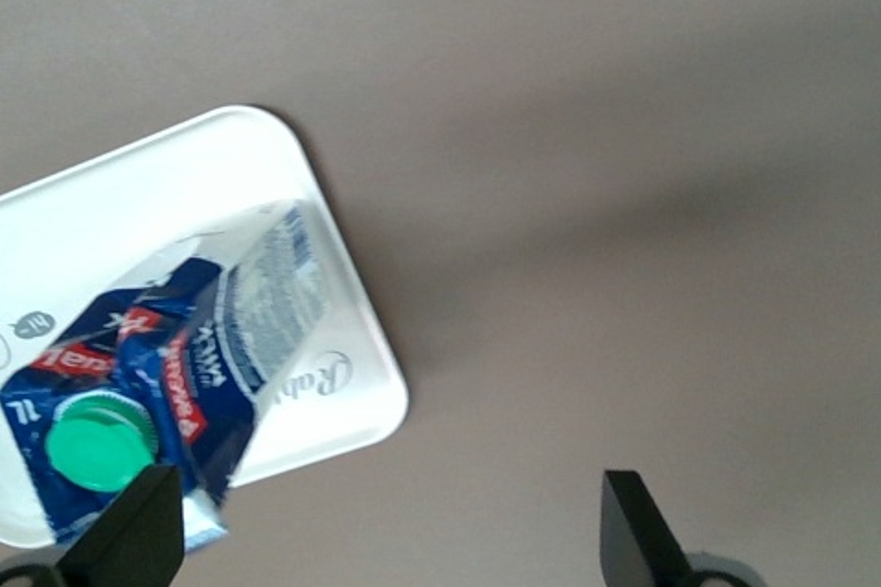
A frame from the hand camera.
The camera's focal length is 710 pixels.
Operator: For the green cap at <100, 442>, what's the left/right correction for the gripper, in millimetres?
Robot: left 99 millimetres
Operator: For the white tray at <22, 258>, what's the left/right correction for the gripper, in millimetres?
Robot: left 235 millimetres
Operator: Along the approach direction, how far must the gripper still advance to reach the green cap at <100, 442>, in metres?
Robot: 0.062 metres
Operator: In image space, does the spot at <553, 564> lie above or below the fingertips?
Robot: below
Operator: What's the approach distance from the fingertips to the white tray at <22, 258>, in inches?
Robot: 10.1 inches
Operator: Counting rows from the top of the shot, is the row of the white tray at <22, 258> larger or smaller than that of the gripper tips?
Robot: smaller
